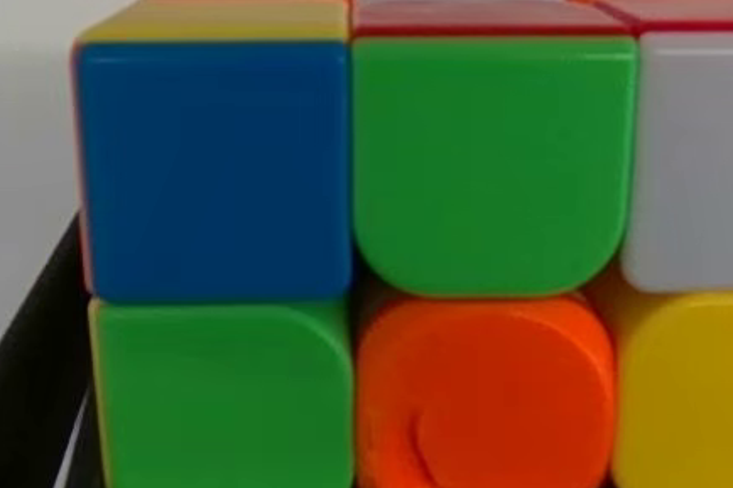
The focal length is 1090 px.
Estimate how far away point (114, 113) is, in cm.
7.2
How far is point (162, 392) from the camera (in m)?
0.079
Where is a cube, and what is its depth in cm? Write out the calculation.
Pixel: (218, 375)
Edge pixels: (101, 421), (351, 419)
Apparent span = √((351 - 101)² + (421 - 419)²) = 250 px
Physical span ≈ 1.8 cm
Depth = focal length × physical span / apparent span = 1090 × 1.8 / 250 = 7.8 cm
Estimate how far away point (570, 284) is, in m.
0.078
